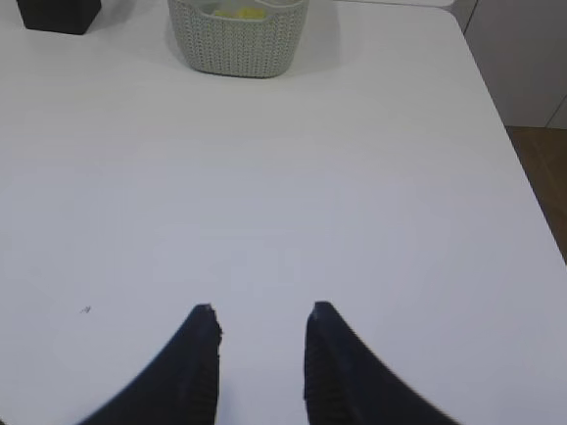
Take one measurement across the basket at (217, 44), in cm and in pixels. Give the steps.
Actual size: about 13.4 cm
Edges: (176, 38), (299, 38)
Apparent size = 299 - 176 = 123 px
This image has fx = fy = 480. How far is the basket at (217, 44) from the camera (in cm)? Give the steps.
Depth = focal length * actual size / apparent size = 480 * 13.4 / 123 = 52.3 cm
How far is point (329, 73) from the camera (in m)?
0.565
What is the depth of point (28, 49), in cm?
55.7
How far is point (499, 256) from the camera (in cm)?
40.9
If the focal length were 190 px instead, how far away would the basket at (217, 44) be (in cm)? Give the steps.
Depth = focal length * actual size / apparent size = 190 * 13.4 / 123 = 20.7 cm
